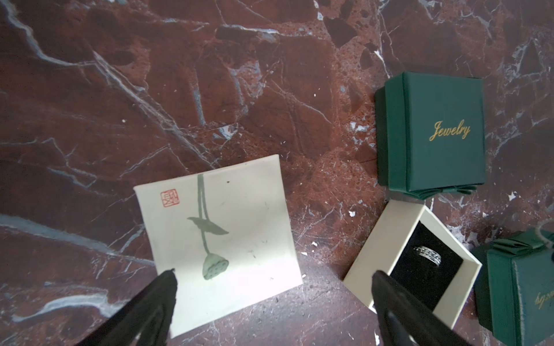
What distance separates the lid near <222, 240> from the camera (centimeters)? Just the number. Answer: 12.3
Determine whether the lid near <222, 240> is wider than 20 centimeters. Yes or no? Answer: No
